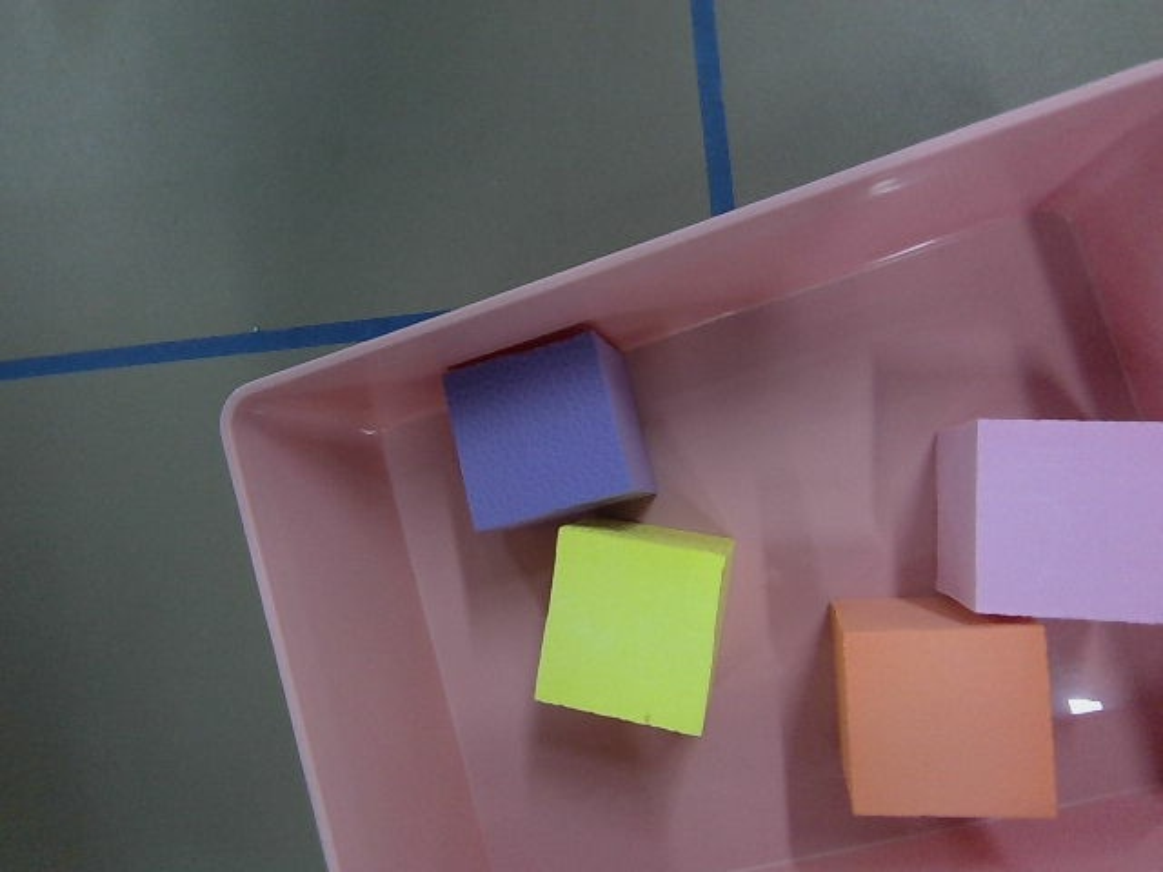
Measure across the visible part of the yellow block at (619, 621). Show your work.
Actual size ≈ 5.8 cm
Endpoints: (548, 610), (717, 637)
Size in the image = √((717 - 548)² + (637 - 610)²) = 171 px
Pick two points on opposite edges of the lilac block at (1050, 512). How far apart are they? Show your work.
Actual size ≈ 6.2 cm
Endpoints: (1050, 422), (1050, 616)
Size in the image = 616 - 422 = 194 px
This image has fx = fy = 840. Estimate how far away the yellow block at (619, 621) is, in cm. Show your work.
Depth = focal length × actual size / size in the image = 840 × 5.8 / 171 = 28.5 cm
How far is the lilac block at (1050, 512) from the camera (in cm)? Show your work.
Depth = focal length × actual size / size in the image = 840 × 6.2 / 194 = 26.8 cm
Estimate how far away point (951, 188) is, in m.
0.28
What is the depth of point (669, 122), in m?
0.36
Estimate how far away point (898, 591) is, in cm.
33.4
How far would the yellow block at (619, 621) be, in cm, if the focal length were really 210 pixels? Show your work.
Depth = focal length × actual size / size in the image = 210 × 5.8 / 171 = 7.1 cm
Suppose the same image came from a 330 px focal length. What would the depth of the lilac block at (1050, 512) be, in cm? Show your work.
Depth = focal length × actual size / size in the image = 330 × 6.2 / 194 = 10.5 cm
